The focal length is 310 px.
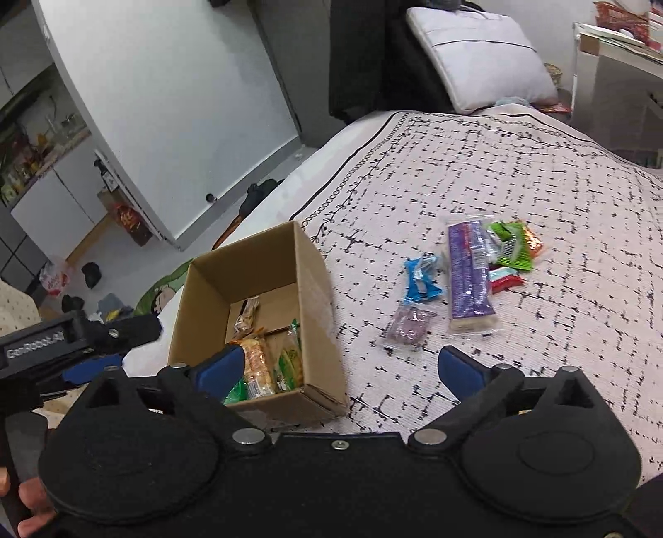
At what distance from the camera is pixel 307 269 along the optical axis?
0.299 m

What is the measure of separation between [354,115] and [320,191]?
307mm

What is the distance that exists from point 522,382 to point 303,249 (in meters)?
0.255

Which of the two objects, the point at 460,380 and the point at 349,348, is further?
the point at 349,348

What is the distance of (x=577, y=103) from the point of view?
424 mm

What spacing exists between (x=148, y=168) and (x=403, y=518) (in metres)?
1.394

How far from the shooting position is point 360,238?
41.0 cm

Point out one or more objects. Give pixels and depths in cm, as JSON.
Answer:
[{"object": "blue packet", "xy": [421, 279], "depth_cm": 31.5}, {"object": "pale purple sachet", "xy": [408, 327], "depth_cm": 28.9}, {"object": "long purple pack", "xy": [468, 269], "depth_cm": 28.3}, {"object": "bedspread", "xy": [539, 166], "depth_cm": 39.8}]

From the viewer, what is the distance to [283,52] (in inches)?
47.46

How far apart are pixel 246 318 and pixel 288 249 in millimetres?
96

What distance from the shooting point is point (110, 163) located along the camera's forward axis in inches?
40.70

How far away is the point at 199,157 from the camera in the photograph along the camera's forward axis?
122.9 centimetres

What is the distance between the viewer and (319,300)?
299 millimetres

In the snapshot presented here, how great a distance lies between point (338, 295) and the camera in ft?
1.187

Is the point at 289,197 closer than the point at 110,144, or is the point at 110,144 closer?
the point at 289,197

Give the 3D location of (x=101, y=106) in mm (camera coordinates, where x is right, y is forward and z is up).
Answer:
(-915, 788, 639)

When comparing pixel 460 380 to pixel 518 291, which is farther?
pixel 518 291

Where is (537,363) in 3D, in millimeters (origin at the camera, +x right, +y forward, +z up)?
(181, 235, -83)
